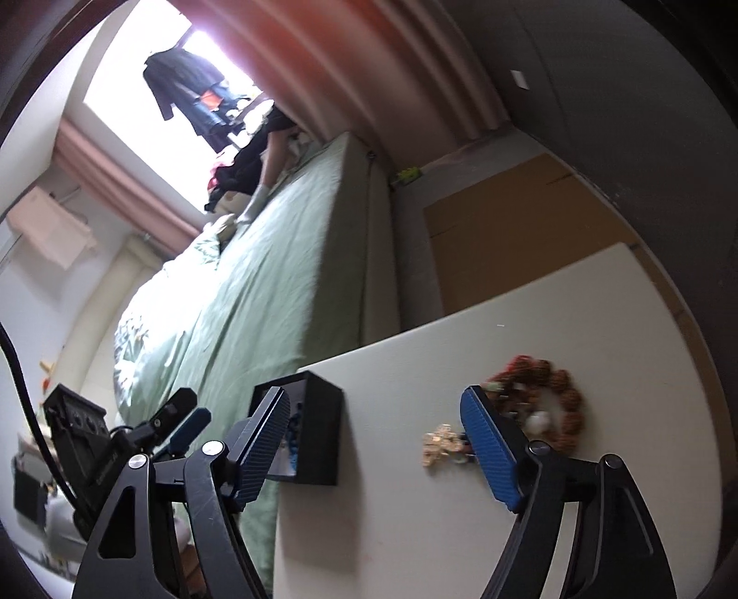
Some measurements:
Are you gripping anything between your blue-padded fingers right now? No, nothing is gripped
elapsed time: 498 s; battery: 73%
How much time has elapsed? 498 s
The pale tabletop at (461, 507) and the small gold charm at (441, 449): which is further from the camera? The small gold charm
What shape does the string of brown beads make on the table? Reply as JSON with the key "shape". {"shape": "ring"}
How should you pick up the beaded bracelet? Gently, without pulling the string
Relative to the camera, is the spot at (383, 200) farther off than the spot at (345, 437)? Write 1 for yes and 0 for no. 1
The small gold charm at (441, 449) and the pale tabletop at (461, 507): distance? 54 millimeters
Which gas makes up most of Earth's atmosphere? Nitrogen
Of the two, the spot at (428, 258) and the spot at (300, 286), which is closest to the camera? The spot at (300, 286)
